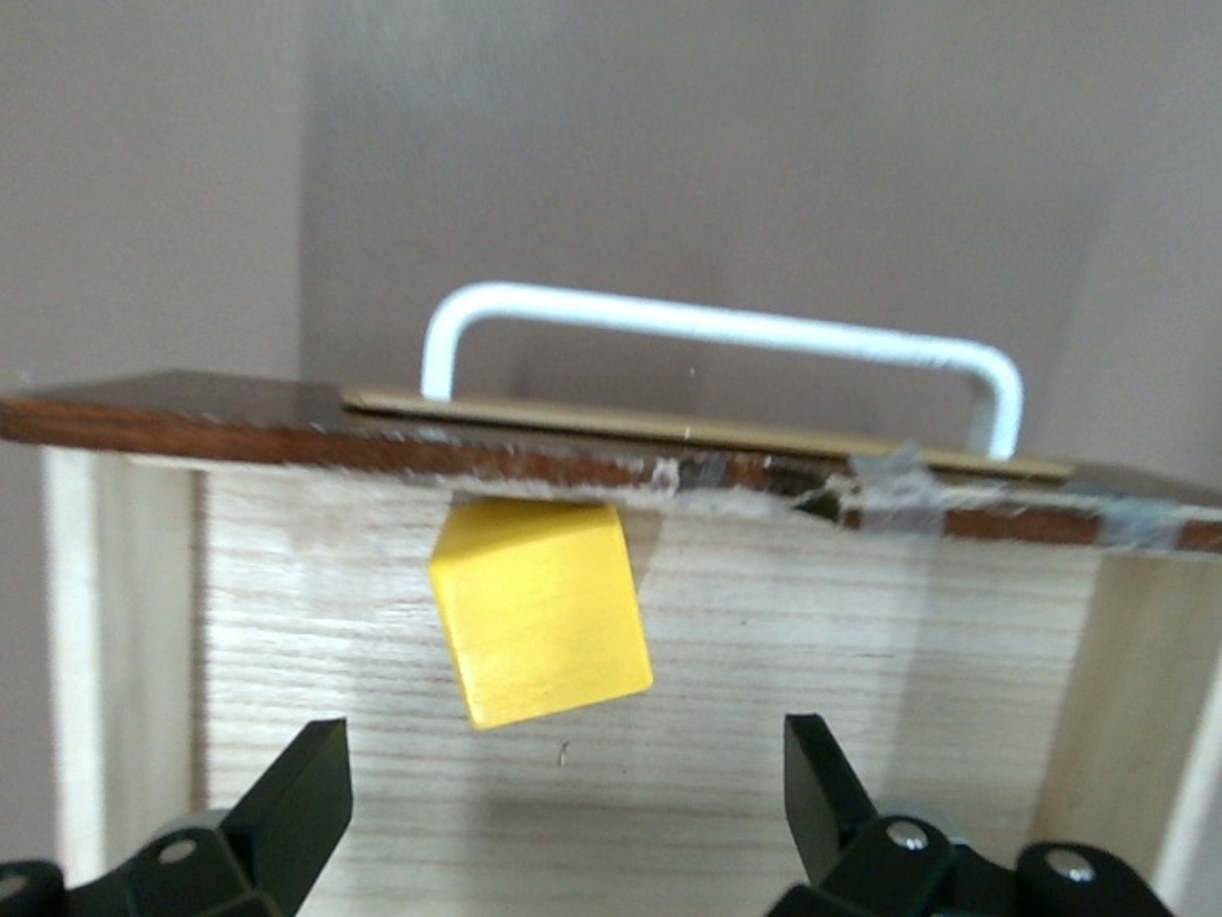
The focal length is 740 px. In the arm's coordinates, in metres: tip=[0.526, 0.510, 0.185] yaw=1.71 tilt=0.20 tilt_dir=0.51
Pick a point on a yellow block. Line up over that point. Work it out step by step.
Yellow block: pixel (545, 610)
Where the gripper would land: (564, 664)
Gap right in the picture ≈ -0.004 m
Gap up in the picture ≈ 0.016 m
Picture right, in the arm's axes = (cos(yaw), sin(yaw)) = (cos(1.71), sin(1.71)) = (-0.139, 0.990)
Picture up, in the arm's axes = (-sin(yaw), cos(yaw)) = (-0.990, -0.139)
Move = gap right × picture right + gap up × picture up = -0.004 × (-0.139, 0.990) + 0.016 × (-0.990, -0.139) = (-0.015, -0.006) m
Target = tip + move = (0.526, 0.510) + (-0.015, -0.006) = (0.511, 0.504) m
Distance to move = √((-0.015)² + (-0.006)²) = 0.016 m
Lined up before the move (within 0.02 m)? 0.016 < 0.02, so yes
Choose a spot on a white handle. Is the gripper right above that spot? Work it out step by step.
White handle: pixel (728, 327)
Where the gripper would land: (564, 664)
Gap right in the picture ≈ 0.046 m
Gap up in the picture ≈ 0.080 m
Picture right, in the arm's axes = (cos(yaw), sin(yaw)) = (cos(1.71), sin(1.71)) = (-0.139, 0.990)
Picture up, in the arm's axes = (-sin(yaw), cos(yaw)) = (-0.990, -0.139)
Move = gap right × picture right + gap up × picture up = 0.046 × (-0.139, 0.990) + 0.080 × (-0.990, -0.139) = (-0.086, 0.034) m
Target = tip + move = (0.526, 0.510) + (-0.086, 0.034) = (0.440, 0.544) m
Distance to move = √((-0.086)² + 0.034²) = 0.092 m
Lined up (within 0.02 m)? 0.092 ≥ 0.02, so no
